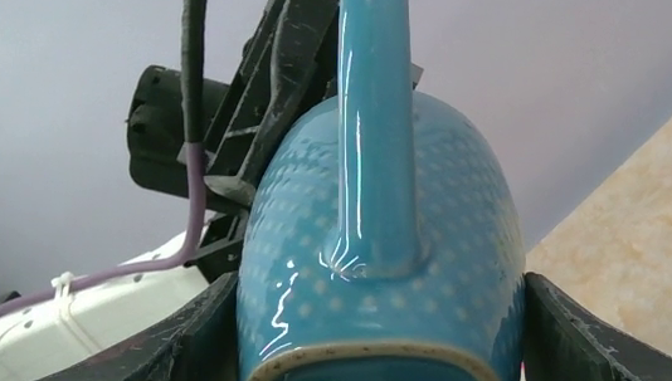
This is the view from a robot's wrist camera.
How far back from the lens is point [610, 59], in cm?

69.0 cm

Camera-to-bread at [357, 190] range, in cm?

not in the image

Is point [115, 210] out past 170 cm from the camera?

nope

